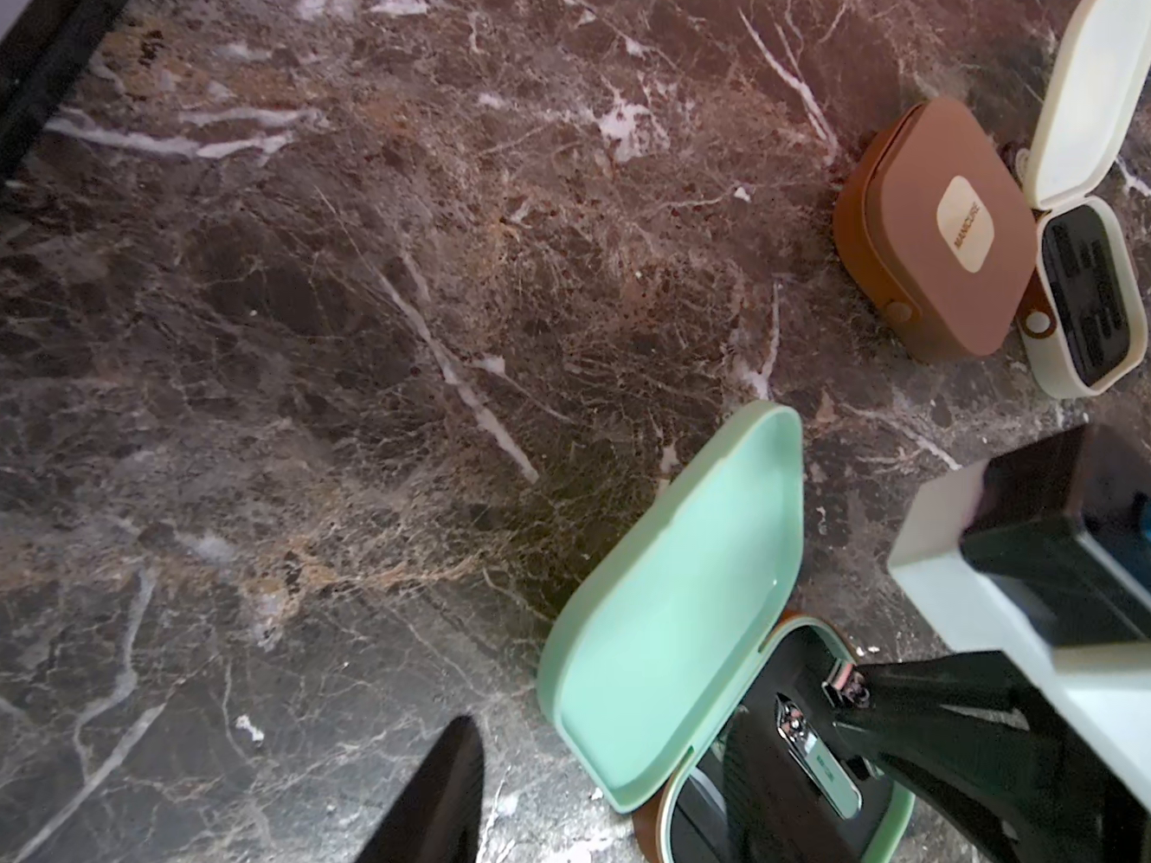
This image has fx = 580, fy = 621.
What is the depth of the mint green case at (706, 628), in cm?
17.5
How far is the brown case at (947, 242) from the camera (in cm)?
28.9
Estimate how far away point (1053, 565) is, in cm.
11.1
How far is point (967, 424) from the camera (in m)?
0.323
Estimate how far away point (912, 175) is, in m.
0.279
